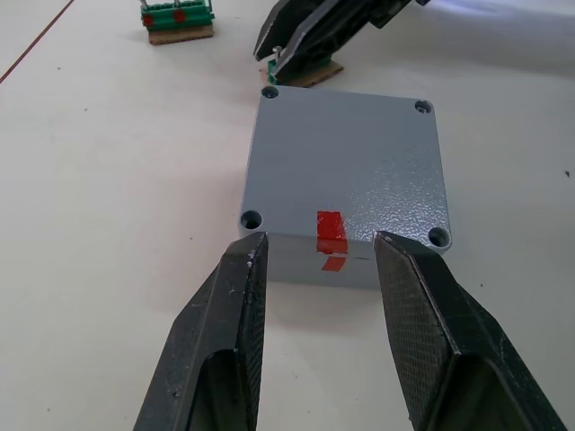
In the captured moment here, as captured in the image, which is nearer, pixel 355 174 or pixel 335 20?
pixel 355 174

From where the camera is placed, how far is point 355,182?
133mm

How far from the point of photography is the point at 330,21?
7.56 inches

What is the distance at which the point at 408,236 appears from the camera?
0.409 feet

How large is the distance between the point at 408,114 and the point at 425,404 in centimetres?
11.9

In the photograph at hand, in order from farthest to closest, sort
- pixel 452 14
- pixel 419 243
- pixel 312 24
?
pixel 452 14 > pixel 312 24 > pixel 419 243

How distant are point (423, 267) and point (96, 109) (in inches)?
8.94

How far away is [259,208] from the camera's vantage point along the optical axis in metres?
0.127

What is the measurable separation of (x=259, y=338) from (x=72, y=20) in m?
0.300

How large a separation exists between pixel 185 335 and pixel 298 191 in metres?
0.078

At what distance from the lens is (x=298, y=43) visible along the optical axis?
0.645 feet

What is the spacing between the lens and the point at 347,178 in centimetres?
13.4

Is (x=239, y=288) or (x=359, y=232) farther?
(x=359, y=232)

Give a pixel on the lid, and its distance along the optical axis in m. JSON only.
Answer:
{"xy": [346, 161], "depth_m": 0.138}

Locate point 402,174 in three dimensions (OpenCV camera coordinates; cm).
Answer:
(4.3, -1.5, 13.6)

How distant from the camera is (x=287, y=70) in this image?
212 millimetres

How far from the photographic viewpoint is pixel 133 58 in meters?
0.246

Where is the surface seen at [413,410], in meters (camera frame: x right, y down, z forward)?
(0.025, 0.040, 0.071)
